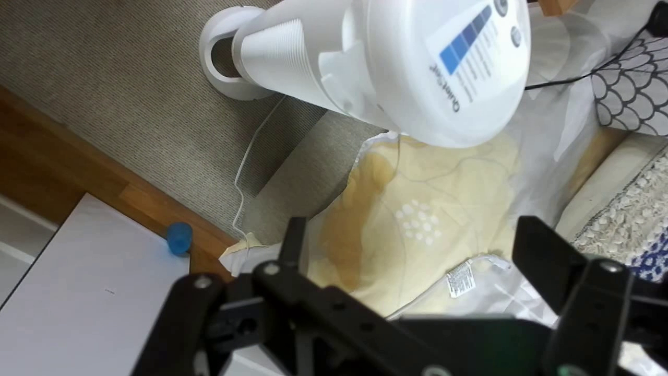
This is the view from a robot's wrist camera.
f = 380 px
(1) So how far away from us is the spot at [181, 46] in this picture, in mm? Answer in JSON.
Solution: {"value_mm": 1011}
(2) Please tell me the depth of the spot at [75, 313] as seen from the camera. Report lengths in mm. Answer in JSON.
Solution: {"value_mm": 716}
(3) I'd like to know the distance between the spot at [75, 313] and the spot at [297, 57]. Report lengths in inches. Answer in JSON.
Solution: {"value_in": 26.9}
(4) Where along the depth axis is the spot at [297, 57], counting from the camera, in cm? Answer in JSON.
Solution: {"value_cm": 34.1}
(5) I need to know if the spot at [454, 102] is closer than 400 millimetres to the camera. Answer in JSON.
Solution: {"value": true}
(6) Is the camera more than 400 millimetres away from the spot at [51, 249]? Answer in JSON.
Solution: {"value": true}
